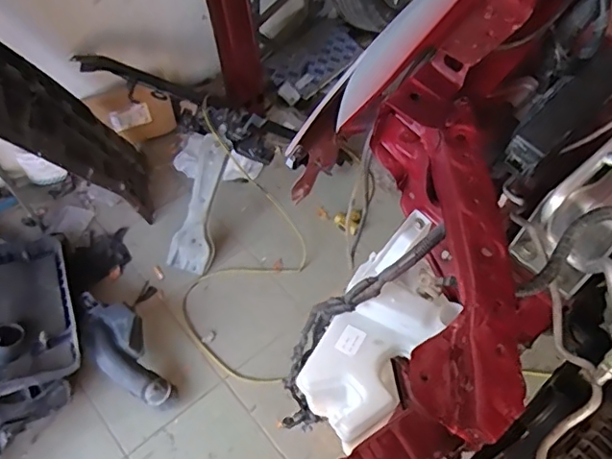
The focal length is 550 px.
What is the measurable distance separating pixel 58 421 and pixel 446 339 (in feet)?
4.014

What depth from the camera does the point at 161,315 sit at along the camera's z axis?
1580 millimetres

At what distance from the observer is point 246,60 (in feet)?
5.659

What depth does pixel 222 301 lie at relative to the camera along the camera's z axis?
1.613m

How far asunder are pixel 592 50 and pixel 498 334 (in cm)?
36.8

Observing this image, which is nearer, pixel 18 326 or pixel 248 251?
pixel 18 326

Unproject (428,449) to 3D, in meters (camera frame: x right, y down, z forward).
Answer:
(0.137, 0.246, 0.610)

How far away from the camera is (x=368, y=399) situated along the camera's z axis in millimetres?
693

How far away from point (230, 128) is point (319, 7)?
0.935 m

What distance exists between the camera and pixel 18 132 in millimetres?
1199

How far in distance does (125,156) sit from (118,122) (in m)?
0.192

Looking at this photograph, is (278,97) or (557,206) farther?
(278,97)

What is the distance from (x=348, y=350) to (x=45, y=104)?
3.387 ft

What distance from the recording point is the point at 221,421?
1.435 metres

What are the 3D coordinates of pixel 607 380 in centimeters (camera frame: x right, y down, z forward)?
(26.3, 13.2, 47.7)

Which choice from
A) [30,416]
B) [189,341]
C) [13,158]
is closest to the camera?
[30,416]

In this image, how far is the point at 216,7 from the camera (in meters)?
1.538

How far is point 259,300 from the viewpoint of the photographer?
1.607 meters

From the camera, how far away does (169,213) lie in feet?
5.742

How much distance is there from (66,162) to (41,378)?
0.539m

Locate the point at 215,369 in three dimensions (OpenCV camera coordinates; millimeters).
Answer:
(-245, 379, 1481)

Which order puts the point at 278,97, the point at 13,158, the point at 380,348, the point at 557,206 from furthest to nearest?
the point at 278,97, the point at 13,158, the point at 380,348, the point at 557,206
